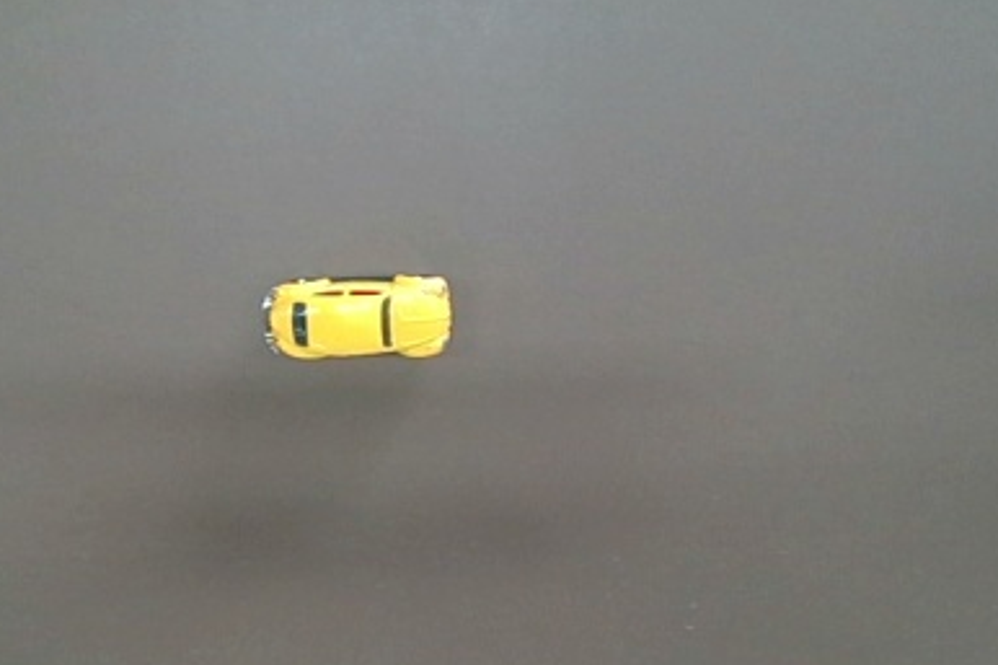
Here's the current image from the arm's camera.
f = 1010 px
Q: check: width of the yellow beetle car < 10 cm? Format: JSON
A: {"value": true}
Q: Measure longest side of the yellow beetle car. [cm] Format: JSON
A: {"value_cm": 10.8}
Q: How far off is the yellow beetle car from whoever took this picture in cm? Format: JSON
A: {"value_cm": 57.3}
